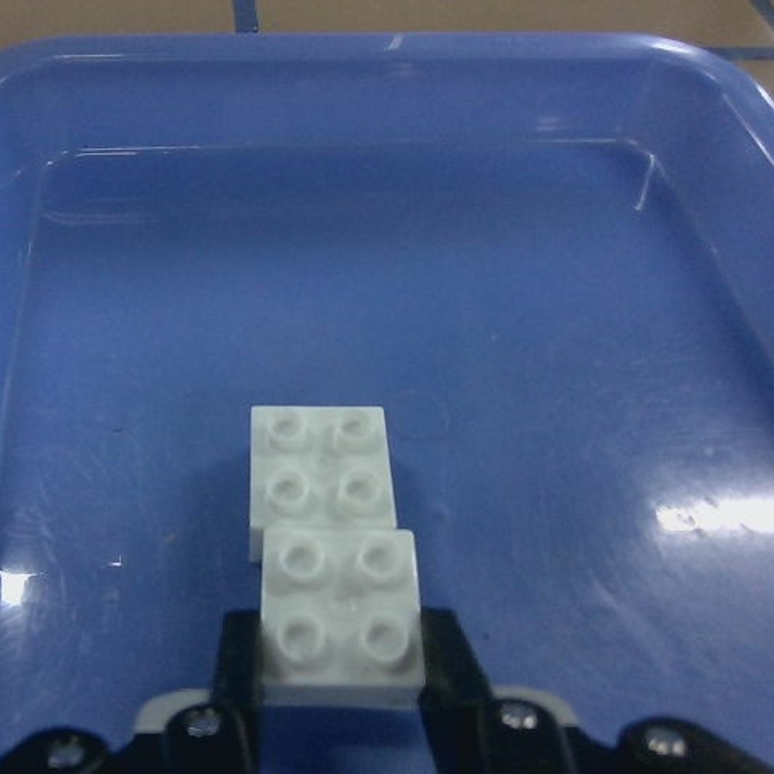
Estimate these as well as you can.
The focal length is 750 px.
The gripper tips — how far from the white block located at (339, 613), in inches? -> 0.7 inches
